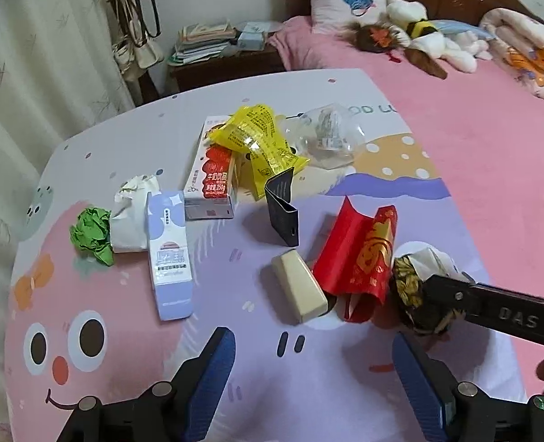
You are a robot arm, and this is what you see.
Between point (233, 320) and point (182, 49), what's the distance (inches)? A rough figure will do. Number only.
=> 46
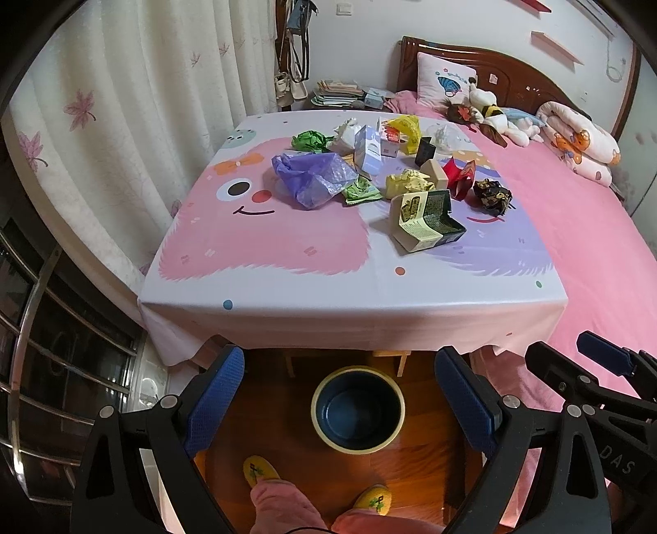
Between point (258, 377) and point (195, 127), what's the distance (inches)? A rough figure will do. Number only.
=> 31
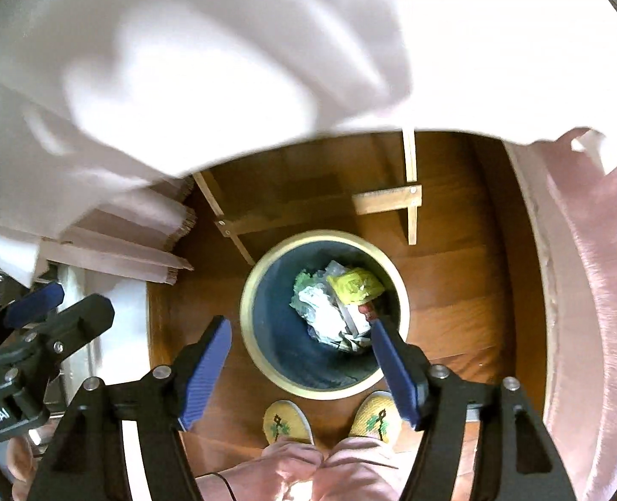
Between point (358, 147) and point (438, 159), what's the distance (inches)? A rough figure will do. Number only.
=> 9
